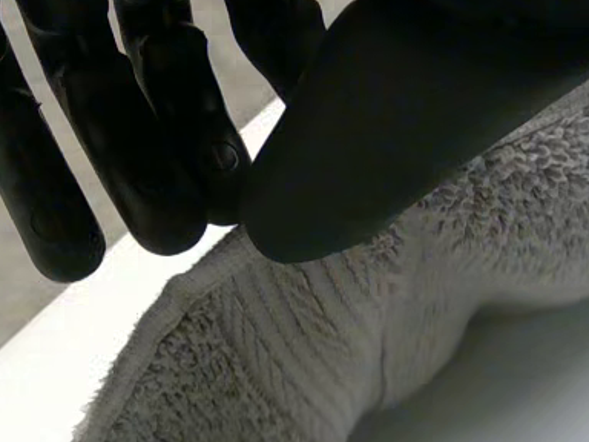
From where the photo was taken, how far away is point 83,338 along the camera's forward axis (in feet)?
1.98

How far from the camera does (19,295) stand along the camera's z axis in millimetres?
700

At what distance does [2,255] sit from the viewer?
2.247 feet

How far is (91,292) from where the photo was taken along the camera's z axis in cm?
67.5
